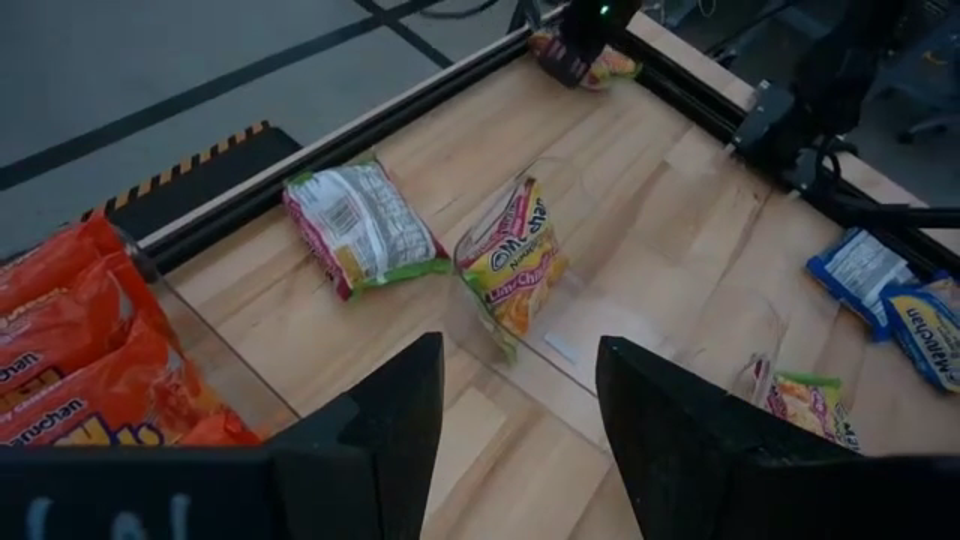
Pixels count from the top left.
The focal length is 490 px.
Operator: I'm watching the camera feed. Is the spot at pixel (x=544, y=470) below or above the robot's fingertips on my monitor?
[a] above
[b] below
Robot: b
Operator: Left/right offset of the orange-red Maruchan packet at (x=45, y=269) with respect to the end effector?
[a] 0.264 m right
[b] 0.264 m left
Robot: b
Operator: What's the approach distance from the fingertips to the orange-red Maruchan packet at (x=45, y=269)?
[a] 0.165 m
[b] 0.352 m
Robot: a
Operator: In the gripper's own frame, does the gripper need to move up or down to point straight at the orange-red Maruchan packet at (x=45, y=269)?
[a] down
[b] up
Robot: a
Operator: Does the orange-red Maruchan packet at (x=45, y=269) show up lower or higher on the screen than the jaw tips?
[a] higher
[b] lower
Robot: a
